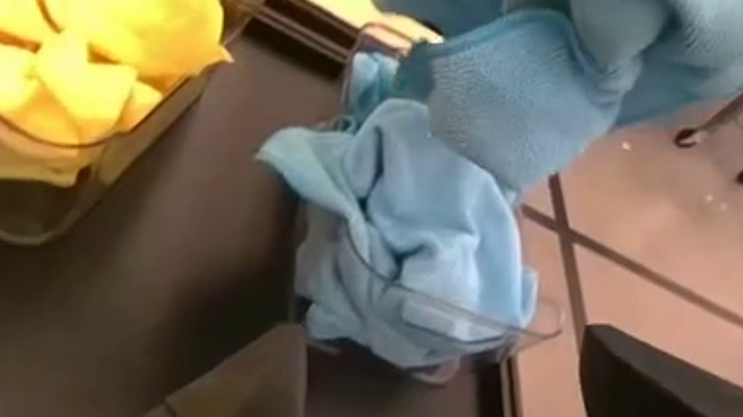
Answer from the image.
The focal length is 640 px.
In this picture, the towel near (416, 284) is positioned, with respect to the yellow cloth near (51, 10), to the right.
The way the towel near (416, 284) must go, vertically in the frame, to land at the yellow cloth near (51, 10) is up.
